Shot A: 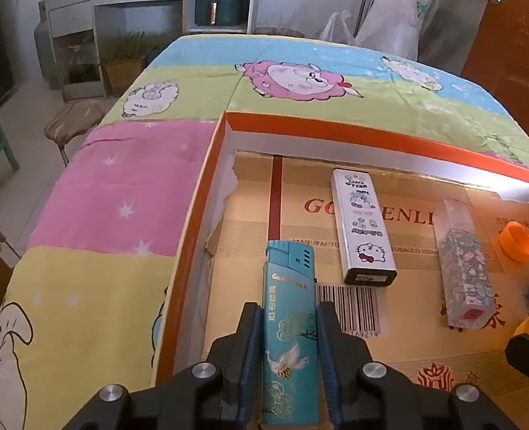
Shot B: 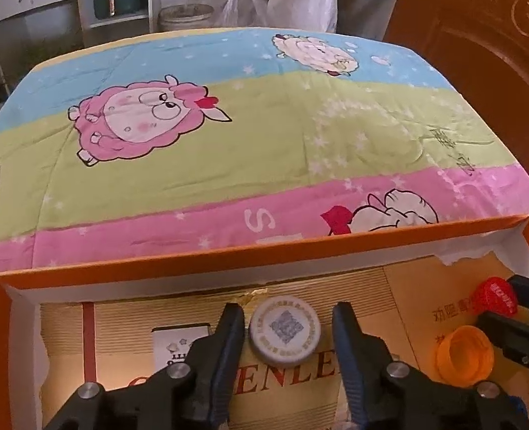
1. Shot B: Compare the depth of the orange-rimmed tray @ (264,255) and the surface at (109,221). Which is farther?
the surface at (109,221)
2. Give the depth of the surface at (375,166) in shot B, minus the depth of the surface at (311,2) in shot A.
-130.7 cm
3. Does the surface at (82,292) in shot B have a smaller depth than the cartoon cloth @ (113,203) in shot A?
yes
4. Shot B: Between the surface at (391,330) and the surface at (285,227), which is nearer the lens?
the surface at (391,330)
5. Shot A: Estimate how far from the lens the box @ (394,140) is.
about 19.0 cm
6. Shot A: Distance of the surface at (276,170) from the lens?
about 19.8 cm
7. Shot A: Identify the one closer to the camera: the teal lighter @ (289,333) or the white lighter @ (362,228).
the teal lighter
